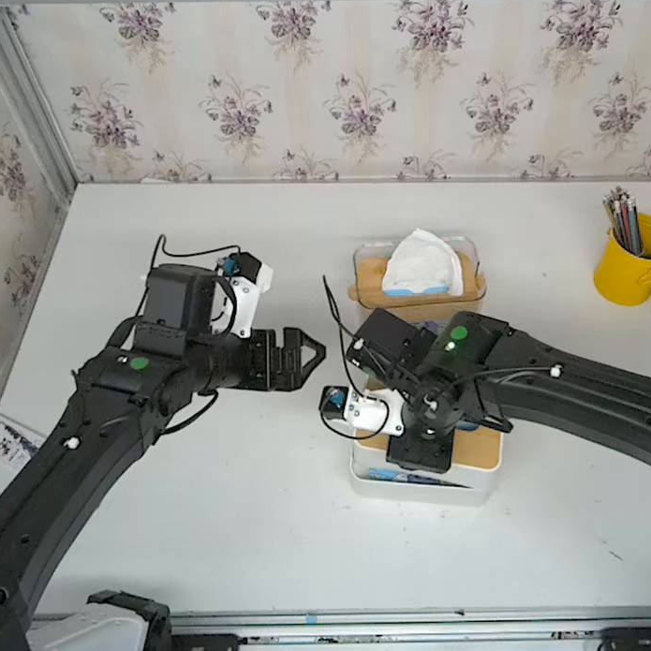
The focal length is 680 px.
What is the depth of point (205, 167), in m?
1.24
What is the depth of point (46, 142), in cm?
115.7
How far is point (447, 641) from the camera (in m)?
0.77
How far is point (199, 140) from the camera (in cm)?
120.1
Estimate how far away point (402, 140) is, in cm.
121.6
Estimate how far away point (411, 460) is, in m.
0.72
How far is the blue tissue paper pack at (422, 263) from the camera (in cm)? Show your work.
Actual span ~ 10.4 cm
Edges: (386, 263), (459, 263)
Span in pixels = 459 - 386 = 73 px
Distance = focal length * actual span / span in pixels = 680 * 10.4 / 73 = 96.9 cm
